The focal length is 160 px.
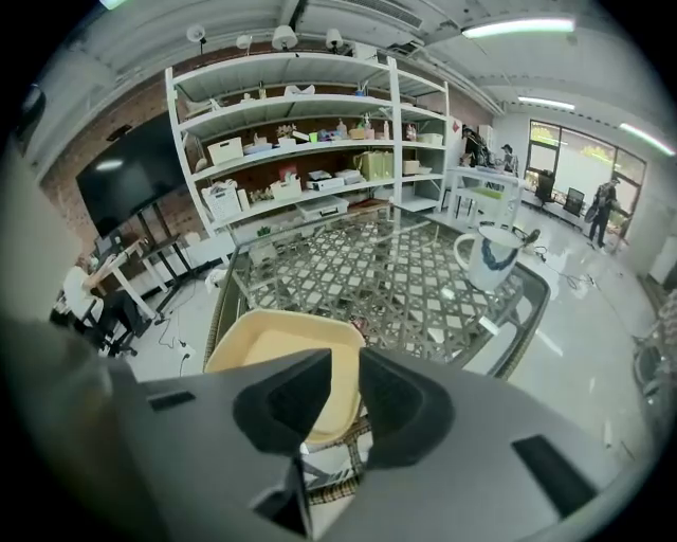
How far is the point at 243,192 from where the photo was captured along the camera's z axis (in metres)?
1.116

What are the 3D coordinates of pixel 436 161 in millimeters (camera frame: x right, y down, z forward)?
(1452, -1689, 1987)

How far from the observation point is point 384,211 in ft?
1.942

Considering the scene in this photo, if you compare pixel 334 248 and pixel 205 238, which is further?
pixel 205 238

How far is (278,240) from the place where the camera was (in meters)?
0.496

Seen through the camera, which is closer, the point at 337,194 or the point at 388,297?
the point at 388,297

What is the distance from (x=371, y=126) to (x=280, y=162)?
1.336 m

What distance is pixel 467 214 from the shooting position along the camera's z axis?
86.95 inches

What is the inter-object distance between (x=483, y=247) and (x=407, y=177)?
1967 mm

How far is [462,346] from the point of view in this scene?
6.86 inches

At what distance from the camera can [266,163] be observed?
1.474 m

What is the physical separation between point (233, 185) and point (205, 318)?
3.680 ft

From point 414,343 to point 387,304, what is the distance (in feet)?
0.253

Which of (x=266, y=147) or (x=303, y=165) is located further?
(x=303, y=165)

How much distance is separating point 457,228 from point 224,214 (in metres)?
2.638

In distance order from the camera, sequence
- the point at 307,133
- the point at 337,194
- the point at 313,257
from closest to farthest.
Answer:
1. the point at 313,257
2. the point at 307,133
3. the point at 337,194

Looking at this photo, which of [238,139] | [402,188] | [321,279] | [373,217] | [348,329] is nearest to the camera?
[348,329]

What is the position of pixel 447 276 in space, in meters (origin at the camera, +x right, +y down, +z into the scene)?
(0.207, 0.013, 0.281)

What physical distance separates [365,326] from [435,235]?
34.3 centimetres

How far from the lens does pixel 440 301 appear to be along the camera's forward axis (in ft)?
0.794

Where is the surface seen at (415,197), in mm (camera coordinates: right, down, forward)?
(1238, -1245, 2458)

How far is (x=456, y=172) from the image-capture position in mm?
1173

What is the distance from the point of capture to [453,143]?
5.824 ft
